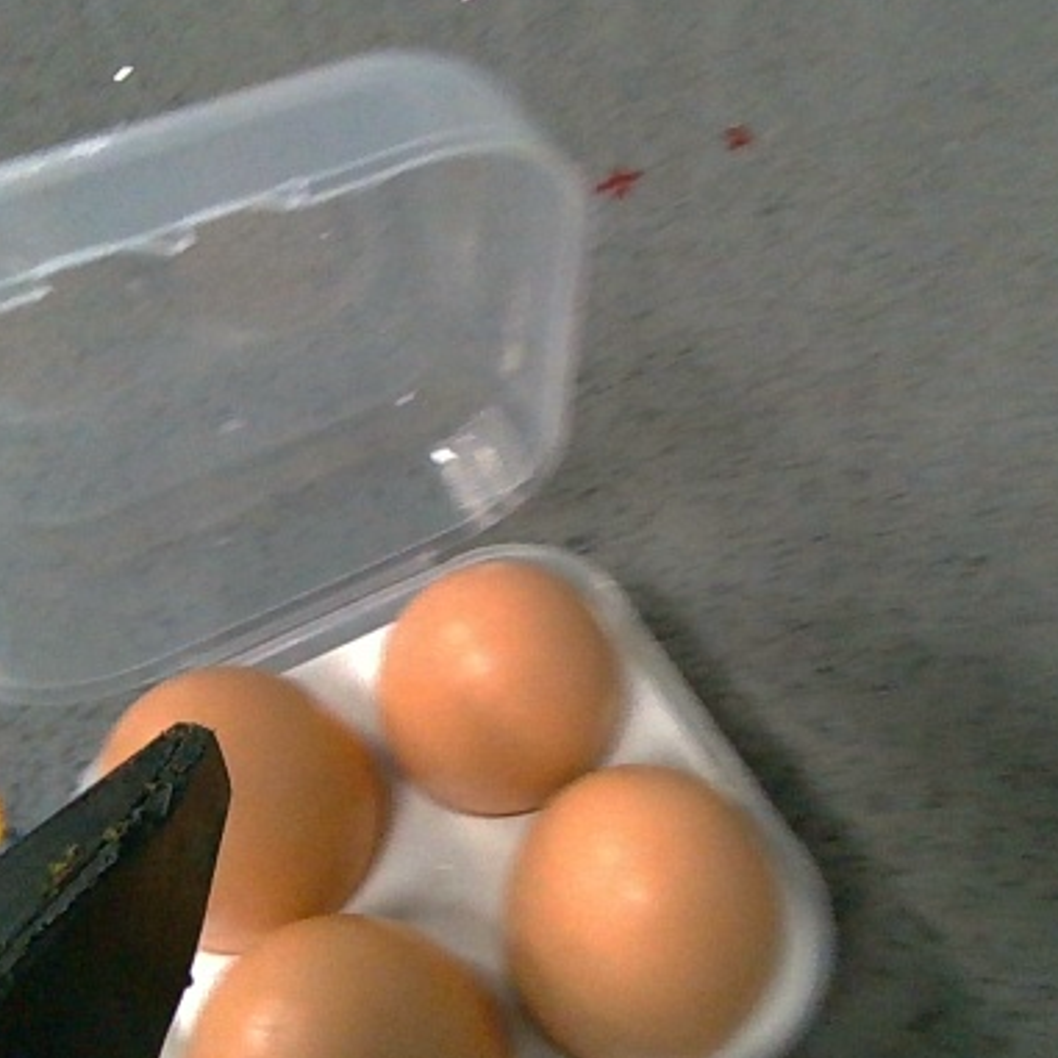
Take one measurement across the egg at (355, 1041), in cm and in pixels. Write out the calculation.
True size ≈ 4.3 cm
Edges: (190, 1041), (509, 1041)
Size in the image = 509 - 190 = 319 px
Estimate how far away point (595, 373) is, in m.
0.298
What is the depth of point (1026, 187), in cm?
34.4
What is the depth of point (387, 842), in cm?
18.1
